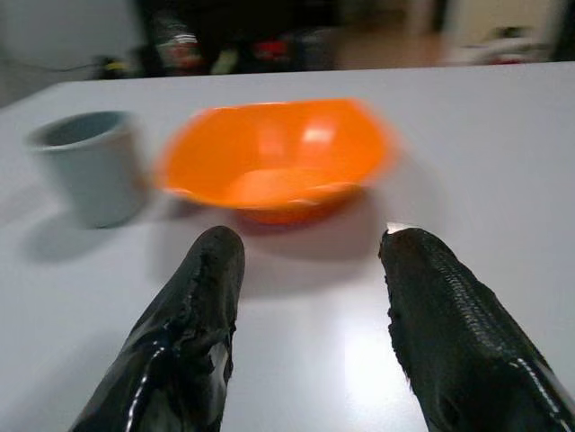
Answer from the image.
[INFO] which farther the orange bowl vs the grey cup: The orange bowl
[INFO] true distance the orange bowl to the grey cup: 17.4 centimetres
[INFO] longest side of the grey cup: 10.3 centimetres
